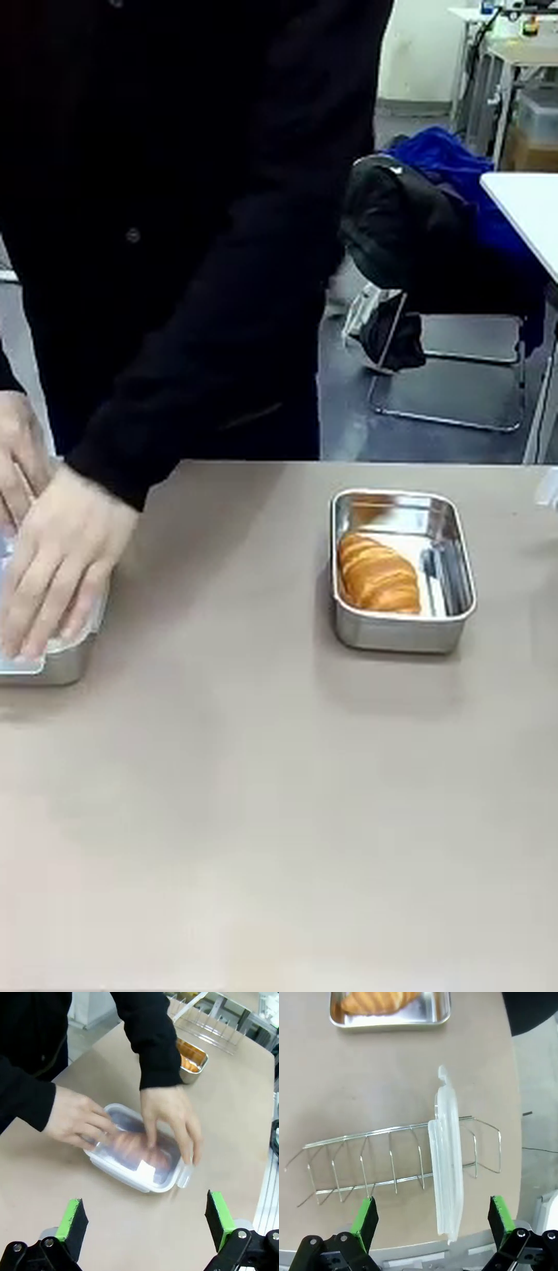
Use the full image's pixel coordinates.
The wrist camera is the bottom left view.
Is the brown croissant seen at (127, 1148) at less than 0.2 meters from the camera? no
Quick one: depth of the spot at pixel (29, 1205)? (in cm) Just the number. 37.6
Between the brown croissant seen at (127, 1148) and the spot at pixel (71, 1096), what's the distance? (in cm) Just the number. 15.5
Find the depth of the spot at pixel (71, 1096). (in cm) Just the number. 35.0
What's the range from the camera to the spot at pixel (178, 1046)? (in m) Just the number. 0.651
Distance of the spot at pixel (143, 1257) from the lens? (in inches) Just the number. 14.7
